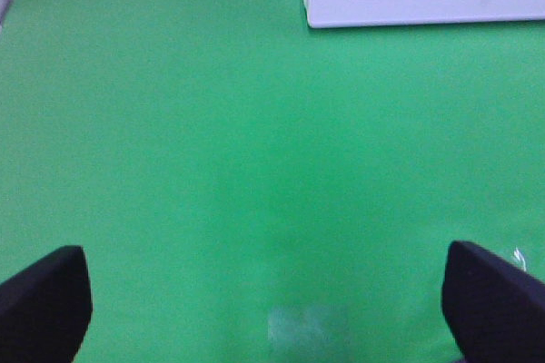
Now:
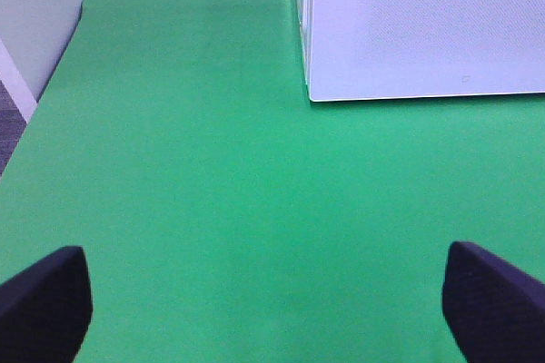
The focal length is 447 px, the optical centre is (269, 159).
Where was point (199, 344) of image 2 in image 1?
[189, 286]
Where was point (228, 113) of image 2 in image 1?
[216, 38]
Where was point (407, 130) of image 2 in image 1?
[412, 57]
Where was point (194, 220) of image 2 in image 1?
[182, 157]
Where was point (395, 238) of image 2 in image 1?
[395, 176]
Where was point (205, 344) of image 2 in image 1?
[196, 286]
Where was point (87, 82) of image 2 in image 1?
[58, 0]
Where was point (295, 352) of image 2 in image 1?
[289, 294]
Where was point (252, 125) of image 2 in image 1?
[242, 52]
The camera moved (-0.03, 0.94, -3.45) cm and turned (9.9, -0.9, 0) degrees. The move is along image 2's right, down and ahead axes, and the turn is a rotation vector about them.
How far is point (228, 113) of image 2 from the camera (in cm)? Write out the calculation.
Same point in image 1: (216, 38)
Lens distortion: small
Corrected for the turn = (216, 38) rotated by (-9.9, 0.9, 0) degrees = (225, 118)
Disparity in y = 118 - 113 = 5 px, too small to triangulate
Depth by eye ≈ 55.7 cm
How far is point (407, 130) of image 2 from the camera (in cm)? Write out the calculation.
Same point in image 1: (412, 57)
Lens distortion: small
Corrected for the turn = (412, 57) rotated by (-9.9, 0.9, 0) degrees = (416, 136)
Disparity in x = 416 - 407 = 9 px, too small to triangulate
Depth by eye ≈ 52.5 cm
